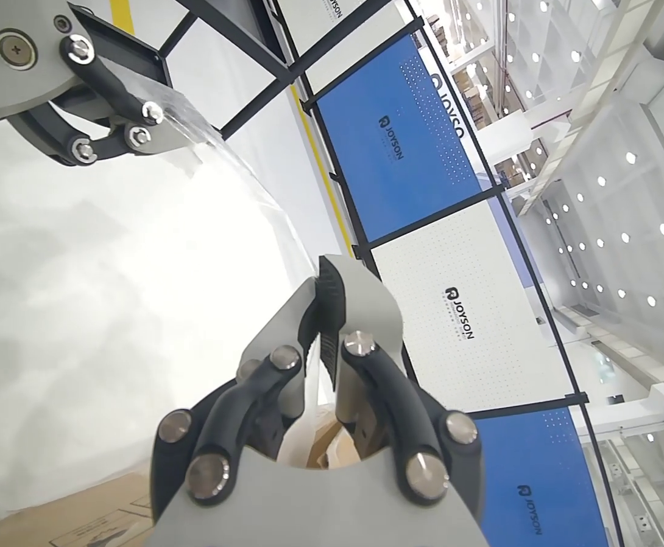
real distance the spot at (155, 122) to the spot at (413, 70) - 2.63 meters
the spot at (0, 350) to the spot at (110, 320) dist - 0.08 meters
spatial distance the spot at (343, 81) to the spot at (404, 77) - 0.54 meters
shallower of the spot at (155, 122) and the spot at (413, 70) - the spot at (155, 122)
camera-to-spot at (544, 531) distance - 1.87 meters
greater camera distance (the spot at (404, 77), the spot at (0, 350)) - the spot at (404, 77)
closer: the spot at (110, 320) or the spot at (343, 81) - the spot at (110, 320)
